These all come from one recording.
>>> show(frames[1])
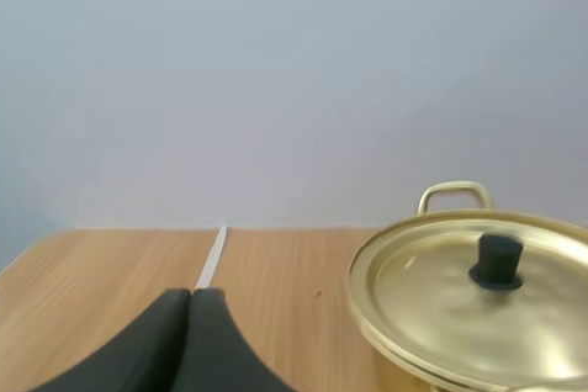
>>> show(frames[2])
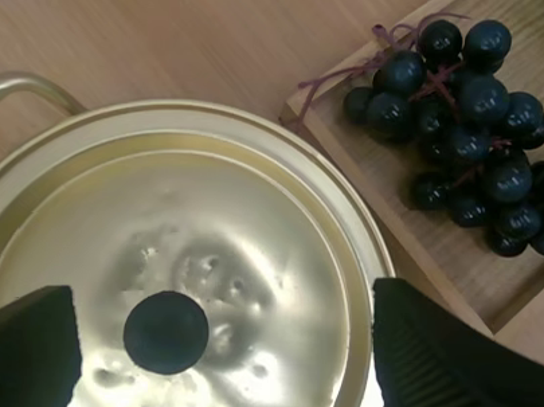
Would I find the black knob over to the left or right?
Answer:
left
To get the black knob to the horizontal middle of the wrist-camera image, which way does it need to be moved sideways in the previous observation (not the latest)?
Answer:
left
